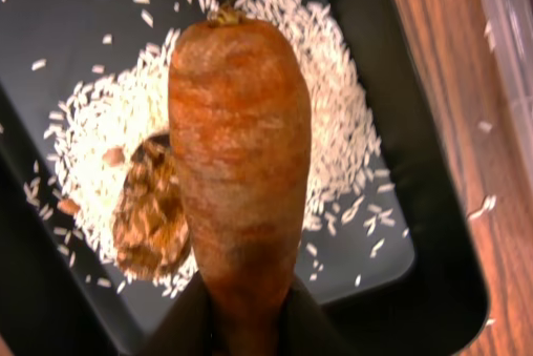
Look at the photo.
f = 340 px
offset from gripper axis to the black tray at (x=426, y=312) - Right 8 cm, down 5 cm.
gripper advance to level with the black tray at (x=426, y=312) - 3 cm.
